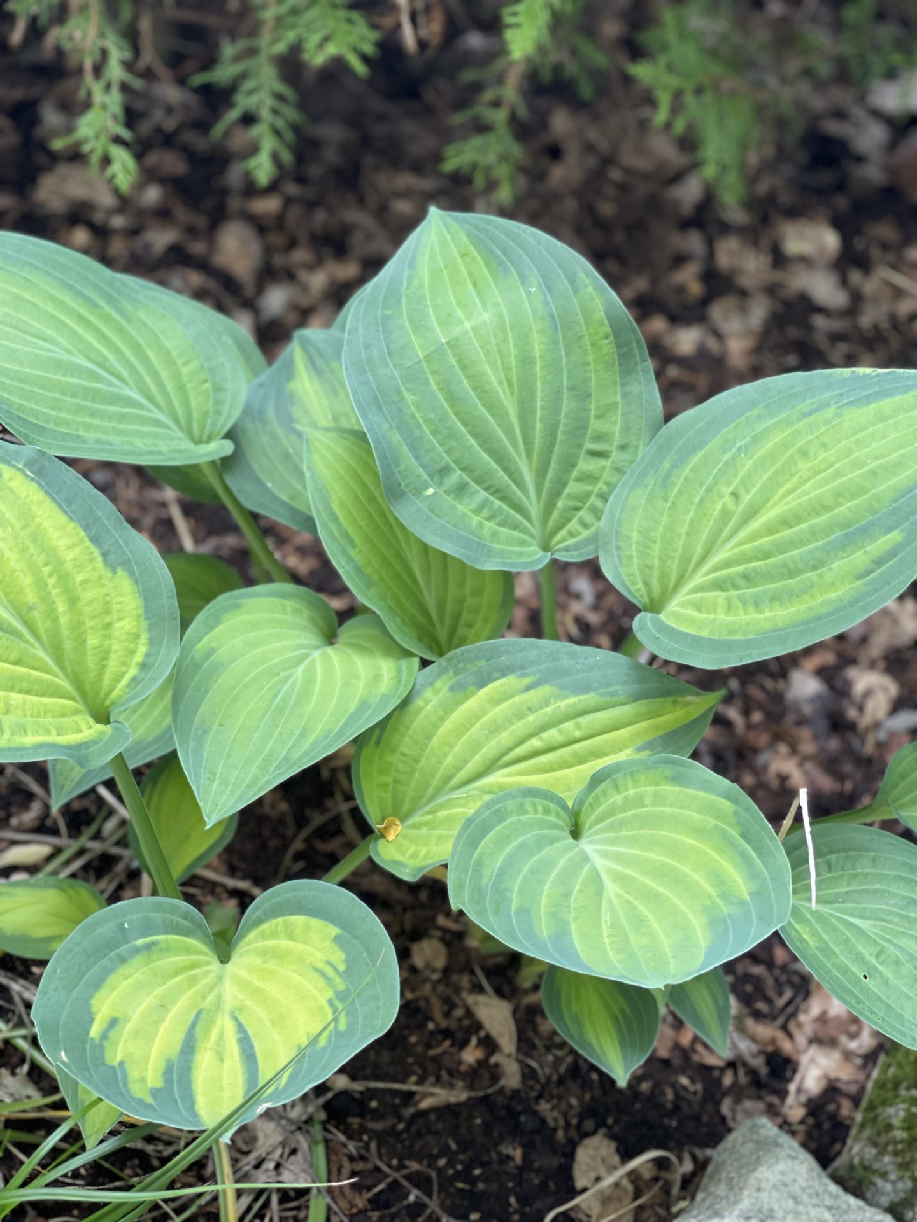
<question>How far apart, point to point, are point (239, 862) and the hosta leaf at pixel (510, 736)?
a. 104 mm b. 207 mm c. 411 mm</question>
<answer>b</answer>
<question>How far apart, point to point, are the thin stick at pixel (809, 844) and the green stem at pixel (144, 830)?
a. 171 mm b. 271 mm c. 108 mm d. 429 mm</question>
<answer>b</answer>
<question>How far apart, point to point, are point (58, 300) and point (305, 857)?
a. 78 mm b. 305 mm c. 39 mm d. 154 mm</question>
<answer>b</answer>
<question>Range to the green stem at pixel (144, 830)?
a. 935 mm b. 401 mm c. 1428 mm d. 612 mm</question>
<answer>d</answer>
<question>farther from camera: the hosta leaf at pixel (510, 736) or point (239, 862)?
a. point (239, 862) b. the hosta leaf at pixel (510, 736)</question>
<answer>a</answer>
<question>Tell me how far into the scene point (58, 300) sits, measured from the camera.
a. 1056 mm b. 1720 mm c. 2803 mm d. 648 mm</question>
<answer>d</answer>
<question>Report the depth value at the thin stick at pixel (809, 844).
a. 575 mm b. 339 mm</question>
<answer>a</answer>
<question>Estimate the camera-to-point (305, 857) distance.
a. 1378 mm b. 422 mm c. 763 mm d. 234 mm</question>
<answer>c</answer>
